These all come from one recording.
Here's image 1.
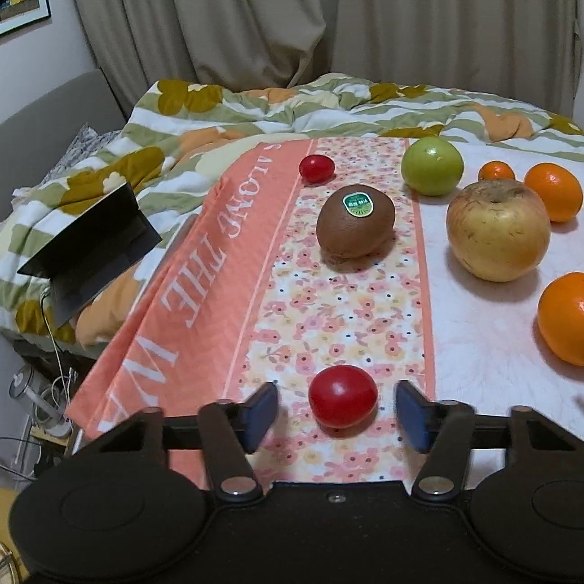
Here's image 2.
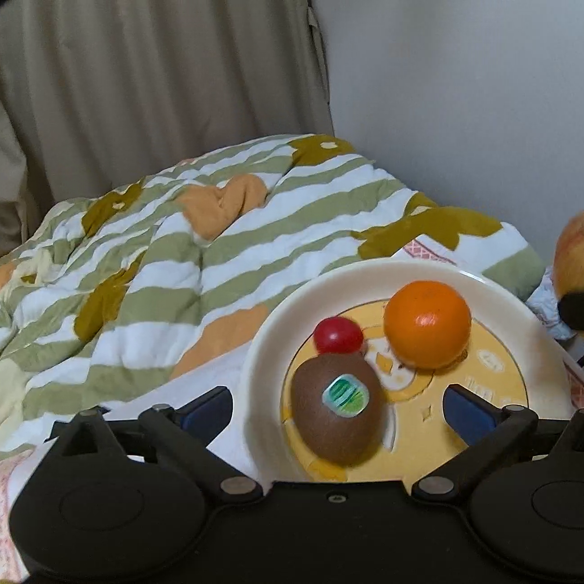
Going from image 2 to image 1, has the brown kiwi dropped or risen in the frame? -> risen
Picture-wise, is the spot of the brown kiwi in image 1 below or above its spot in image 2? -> above
